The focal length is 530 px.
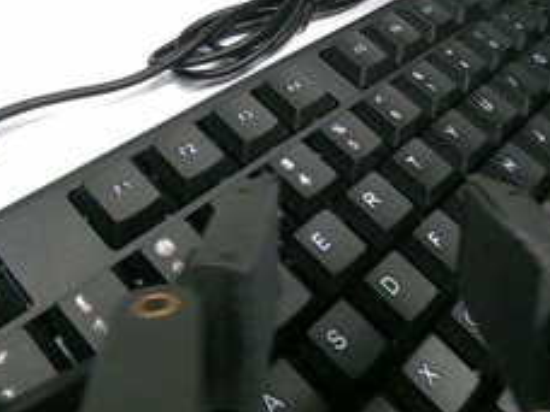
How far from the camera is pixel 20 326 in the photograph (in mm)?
109

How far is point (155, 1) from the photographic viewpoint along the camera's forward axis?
0.20m

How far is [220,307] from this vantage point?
0.07 metres

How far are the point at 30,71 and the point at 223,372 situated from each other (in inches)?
5.37

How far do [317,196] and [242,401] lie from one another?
0.217 feet

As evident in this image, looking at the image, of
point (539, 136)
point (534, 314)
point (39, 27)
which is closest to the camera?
point (534, 314)

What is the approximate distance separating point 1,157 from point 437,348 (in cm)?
12.6

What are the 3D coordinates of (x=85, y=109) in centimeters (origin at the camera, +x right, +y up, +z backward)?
(-5.7, 3.0, -16.5)

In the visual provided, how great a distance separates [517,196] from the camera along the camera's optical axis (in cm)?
8.6

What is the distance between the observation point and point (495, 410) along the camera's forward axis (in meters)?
0.11

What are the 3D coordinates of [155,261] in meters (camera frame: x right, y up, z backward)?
(-0.025, -0.012, -0.117)

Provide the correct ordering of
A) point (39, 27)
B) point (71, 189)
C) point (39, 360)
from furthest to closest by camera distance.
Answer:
point (39, 27) → point (71, 189) → point (39, 360)

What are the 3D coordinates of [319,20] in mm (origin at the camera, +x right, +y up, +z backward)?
(18, 74, -205)

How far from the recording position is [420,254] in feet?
0.42

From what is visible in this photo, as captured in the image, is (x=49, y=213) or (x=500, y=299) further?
(x=49, y=213)

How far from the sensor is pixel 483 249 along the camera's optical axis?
85mm

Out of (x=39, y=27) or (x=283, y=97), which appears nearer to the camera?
(x=283, y=97)

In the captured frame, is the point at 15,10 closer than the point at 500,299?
No

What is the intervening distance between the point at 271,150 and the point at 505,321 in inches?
3.22

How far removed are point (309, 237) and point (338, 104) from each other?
0.05 m

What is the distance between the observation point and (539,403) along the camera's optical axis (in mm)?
71

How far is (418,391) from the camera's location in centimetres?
11.0

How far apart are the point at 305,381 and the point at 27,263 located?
0.06m
